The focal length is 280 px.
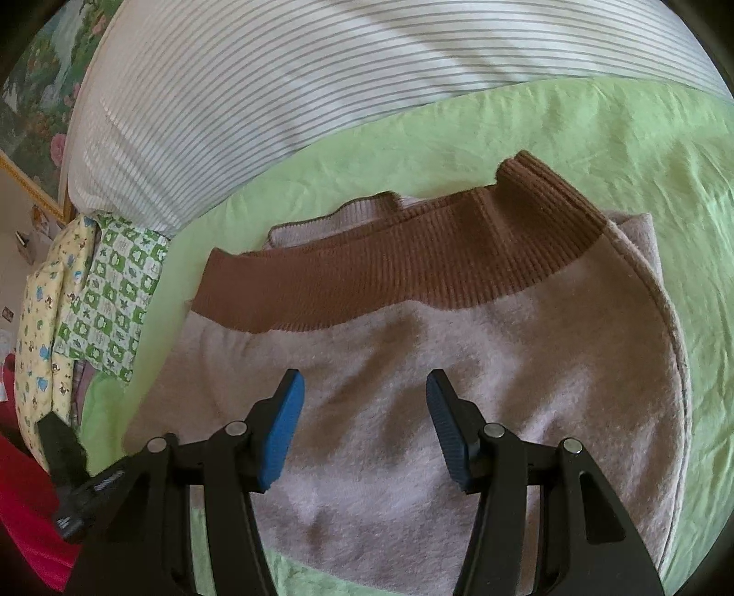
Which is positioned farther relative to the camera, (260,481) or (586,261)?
(586,261)

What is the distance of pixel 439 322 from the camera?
174mm

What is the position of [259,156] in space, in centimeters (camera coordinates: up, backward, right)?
(19.4, -31.3, -13.7)

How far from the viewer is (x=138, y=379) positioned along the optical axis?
0.404 metres

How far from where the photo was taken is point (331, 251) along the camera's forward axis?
25.0 centimetres

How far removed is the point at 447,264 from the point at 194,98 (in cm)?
33.8

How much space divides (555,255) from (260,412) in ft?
0.601

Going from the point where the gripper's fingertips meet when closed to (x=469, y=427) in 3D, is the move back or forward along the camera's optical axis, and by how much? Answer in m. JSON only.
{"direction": "back", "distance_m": 0.052}

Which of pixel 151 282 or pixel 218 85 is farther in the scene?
pixel 151 282

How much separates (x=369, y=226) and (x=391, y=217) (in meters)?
0.021

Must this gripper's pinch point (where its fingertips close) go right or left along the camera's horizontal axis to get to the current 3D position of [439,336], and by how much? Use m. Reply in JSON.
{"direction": "right", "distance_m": 0.045}

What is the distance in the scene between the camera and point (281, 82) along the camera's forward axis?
220 mm

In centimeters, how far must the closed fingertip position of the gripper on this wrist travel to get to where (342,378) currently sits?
5.7

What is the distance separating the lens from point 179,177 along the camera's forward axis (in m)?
0.328

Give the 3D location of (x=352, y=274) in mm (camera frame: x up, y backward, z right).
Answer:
(24, -228, -10)

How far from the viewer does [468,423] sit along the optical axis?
7.9 centimetres

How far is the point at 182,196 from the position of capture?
368mm

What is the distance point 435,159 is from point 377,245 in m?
0.113

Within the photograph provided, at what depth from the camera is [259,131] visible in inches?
10.92

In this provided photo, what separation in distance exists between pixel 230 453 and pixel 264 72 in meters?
0.328

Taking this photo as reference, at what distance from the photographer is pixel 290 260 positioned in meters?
0.270

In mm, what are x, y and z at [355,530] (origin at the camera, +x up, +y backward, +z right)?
(-145, -136, -5)

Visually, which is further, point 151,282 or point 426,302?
point 151,282

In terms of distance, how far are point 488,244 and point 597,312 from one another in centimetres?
8.8

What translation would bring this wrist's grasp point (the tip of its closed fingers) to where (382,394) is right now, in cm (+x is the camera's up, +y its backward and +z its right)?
(-1.7, -3.2, 1.0)

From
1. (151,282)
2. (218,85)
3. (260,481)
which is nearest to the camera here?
(260,481)

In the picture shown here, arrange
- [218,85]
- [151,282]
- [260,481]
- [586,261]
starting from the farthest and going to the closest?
[151,282]
[218,85]
[586,261]
[260,481]
